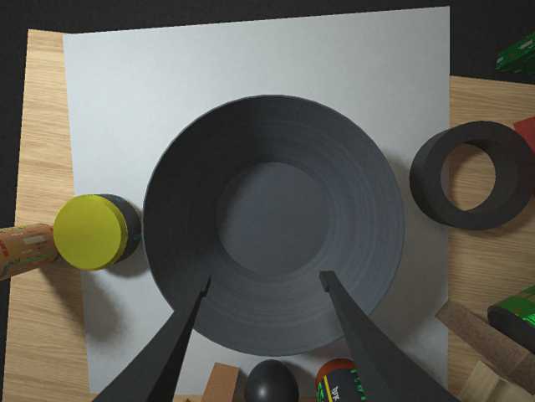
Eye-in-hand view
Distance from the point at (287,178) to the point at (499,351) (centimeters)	24.2
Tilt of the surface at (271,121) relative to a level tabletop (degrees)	55
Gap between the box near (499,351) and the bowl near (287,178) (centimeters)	10.7
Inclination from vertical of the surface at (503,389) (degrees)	89
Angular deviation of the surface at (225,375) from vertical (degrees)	0
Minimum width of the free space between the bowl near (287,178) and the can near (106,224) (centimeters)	6.0
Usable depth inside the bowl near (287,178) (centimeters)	6.6
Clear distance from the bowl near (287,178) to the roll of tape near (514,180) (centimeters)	6.8
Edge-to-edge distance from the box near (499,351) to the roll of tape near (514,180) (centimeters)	8.5
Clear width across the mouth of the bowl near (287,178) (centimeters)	22.5
